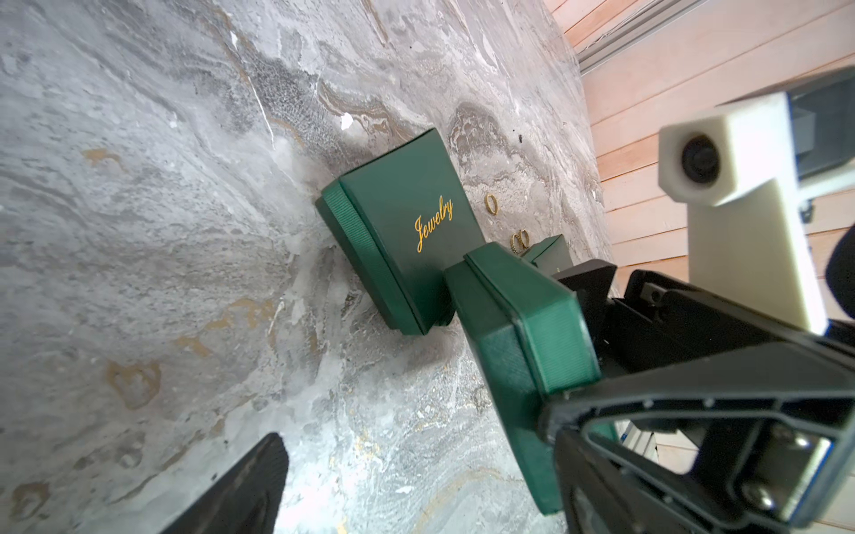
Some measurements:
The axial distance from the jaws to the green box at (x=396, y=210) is 3 inches.
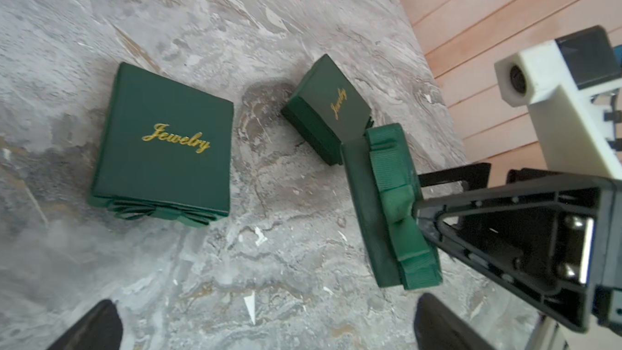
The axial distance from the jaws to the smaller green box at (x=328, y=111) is 9 inches.
